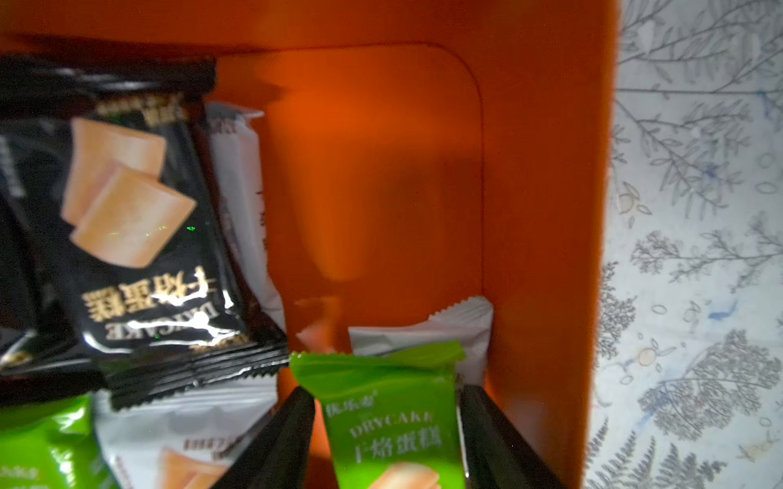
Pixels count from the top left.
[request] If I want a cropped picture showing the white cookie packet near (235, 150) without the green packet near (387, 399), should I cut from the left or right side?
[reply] right
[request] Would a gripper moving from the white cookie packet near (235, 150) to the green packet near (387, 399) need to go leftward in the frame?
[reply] no
